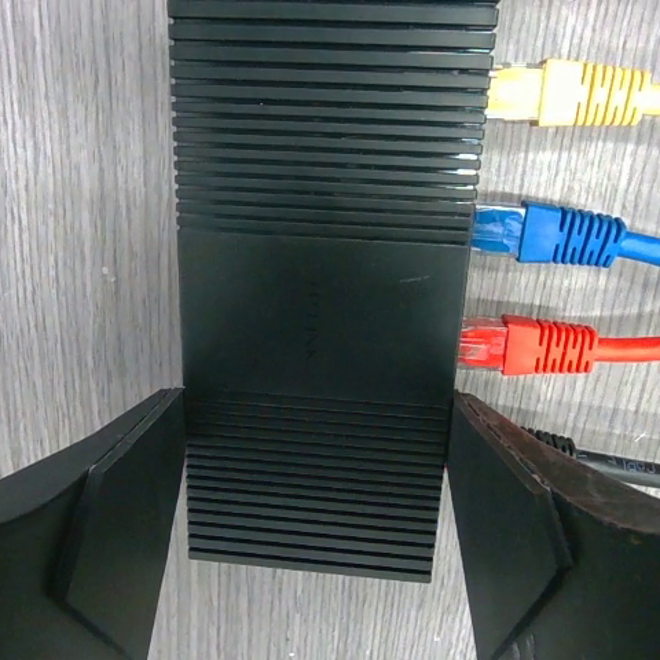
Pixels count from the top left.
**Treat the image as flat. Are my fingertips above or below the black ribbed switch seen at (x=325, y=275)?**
below

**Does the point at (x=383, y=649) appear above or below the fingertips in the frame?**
below

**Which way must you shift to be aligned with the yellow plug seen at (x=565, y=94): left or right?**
right

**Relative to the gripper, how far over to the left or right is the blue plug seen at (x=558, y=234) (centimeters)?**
5.4 cm to the right

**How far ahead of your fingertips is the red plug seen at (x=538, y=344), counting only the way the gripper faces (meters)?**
0.005 m

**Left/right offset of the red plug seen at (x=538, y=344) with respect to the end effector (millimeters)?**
54 mm to the right

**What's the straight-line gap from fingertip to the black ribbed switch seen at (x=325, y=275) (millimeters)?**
38 mm

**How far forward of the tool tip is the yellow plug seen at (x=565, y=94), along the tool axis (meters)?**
0.030 m

